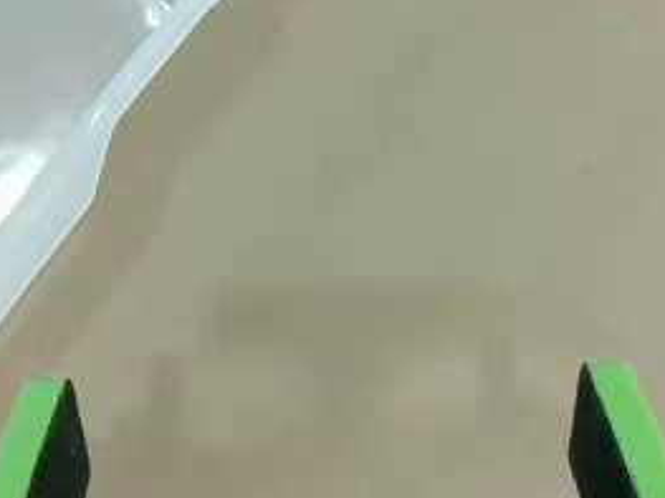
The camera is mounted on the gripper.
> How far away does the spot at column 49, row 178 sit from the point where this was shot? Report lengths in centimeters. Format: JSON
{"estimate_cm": 18.2}
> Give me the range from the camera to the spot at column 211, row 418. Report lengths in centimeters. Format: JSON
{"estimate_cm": 26.0}
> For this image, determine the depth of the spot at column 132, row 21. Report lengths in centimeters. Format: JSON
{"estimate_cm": 25.5}
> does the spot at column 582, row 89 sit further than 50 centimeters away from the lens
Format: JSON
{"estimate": false}
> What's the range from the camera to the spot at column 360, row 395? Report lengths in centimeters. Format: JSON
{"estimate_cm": 26.7}
